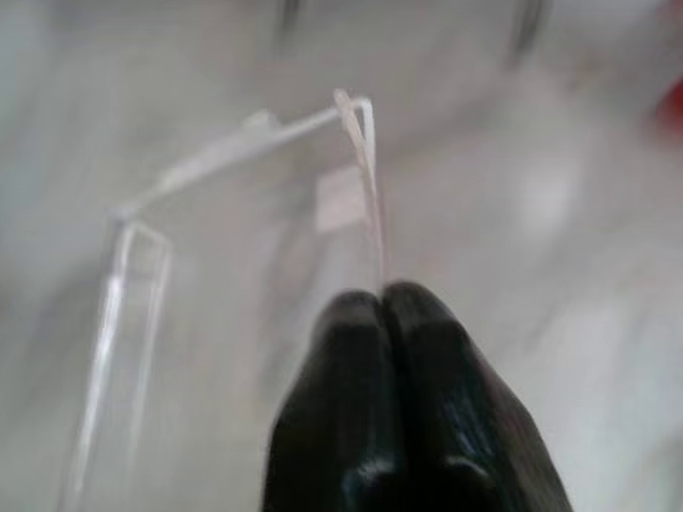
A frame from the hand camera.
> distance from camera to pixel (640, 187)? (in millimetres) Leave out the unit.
845
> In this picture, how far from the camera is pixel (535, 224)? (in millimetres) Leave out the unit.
828
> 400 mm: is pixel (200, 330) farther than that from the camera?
yes
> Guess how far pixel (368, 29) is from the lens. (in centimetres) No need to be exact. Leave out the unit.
95
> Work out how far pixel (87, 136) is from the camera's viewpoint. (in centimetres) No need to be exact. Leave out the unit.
89
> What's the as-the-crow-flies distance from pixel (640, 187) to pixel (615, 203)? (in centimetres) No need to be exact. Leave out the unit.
5
